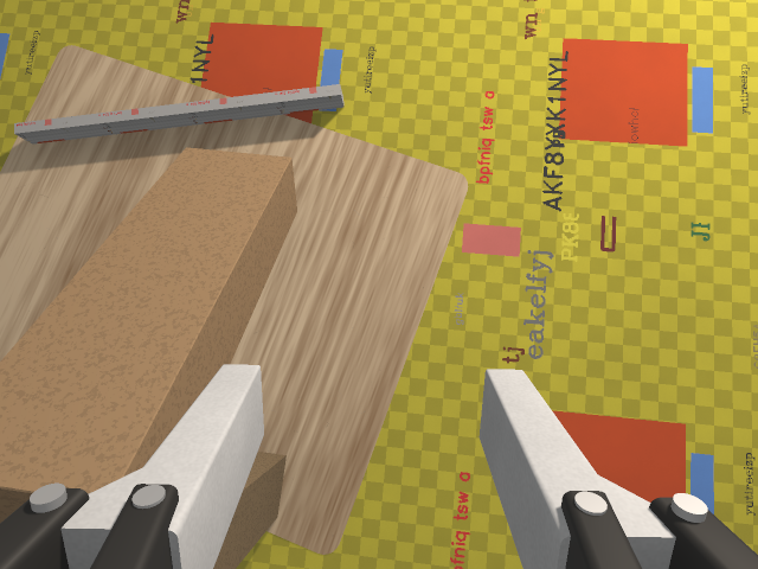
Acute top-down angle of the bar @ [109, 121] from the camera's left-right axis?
5 deg.

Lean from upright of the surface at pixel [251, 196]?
52 deg.

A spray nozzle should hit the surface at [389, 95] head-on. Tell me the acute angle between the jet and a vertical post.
0 deg.

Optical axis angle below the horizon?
81 deg.

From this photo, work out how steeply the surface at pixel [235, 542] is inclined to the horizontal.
90 deg.

